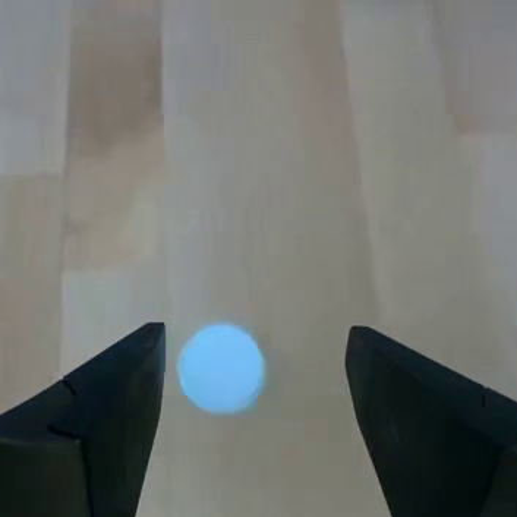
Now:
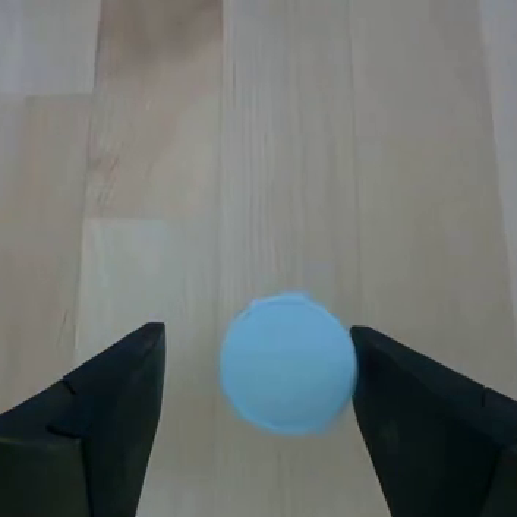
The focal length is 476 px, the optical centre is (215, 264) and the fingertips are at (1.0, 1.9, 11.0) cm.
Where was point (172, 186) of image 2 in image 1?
[128, 243]
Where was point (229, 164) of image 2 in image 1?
[171, 224]
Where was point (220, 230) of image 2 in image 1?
[166, 276]
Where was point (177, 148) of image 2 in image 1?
[132, 214]
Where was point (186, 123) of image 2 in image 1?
[138, 194]
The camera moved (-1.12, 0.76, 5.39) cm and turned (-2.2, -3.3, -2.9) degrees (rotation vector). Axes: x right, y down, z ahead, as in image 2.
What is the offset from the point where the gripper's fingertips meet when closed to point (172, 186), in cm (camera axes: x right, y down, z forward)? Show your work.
In image 1: (128, 243)
Lens distortion: small
With the camera's turn undone = (128, 243) rotated by (2.2, 3.3, 2.9) degrees = (157, 221)
Shift in y = 221 - 186 = 35 px
Pixels from centre = 221 - 264 = -43 px
Depth = (focal length * move down - pixels from centre * move ahead) / shift = (476 * 0.76 - (-43) * 5.39) / 35 = (361.76 - (-231.77)) / 35 = 593.53 / 35 = 17.0 cm
Right of the camera = (x - centre x) * depth / focal length = (172 - 215) * 17.0 / 476 = -1.5 cm
Down from the camera = (y - centre y) * depth / focal length = (186 - 264) * 17.0 / 476 = -2.8 cm
Offset = (right, down, depth) - fingertips = (-1.5, -2.8, 17.0) - (1.0, 1.9, 11.0) = (-2.5, -4.7, 6.0) cm
Between the fingers? no
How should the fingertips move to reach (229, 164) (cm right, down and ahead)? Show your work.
In image 1: (171, 224)
Lens distortion: small
With the camera's turn undone = (171, 224) rotated by (2.2, 3.3, 2.9) degrees = (201, 204)
Shift in y = 204 - 164 = 40 px
Pixels from centre = 204 - 264 = -60 px
Depth = (focal length * move down - pixels from centre * move ahead) / shift = (476 * 0.76 - (-60) * 5.39) / 40 = (361.76 - (-323.4)) / 40 = 685.16 / 40 = 17.1 cm
Right of the camera = (x - centre x) * depth / focal length = (229 - 215) * 17.1 / 476 = 0.5 cm
Down from the camera = (y - centre y) * depth / focal length = (164 - 264) * 17.1 / 476 = -3.6 cm
Offset = (right, down, depth) - fingertips = (0.5, -3.6, 17.1) - (1.0, 1.9, 11.0) = (-0.5, -5.5, 6.1) cm
Between the fingers? no
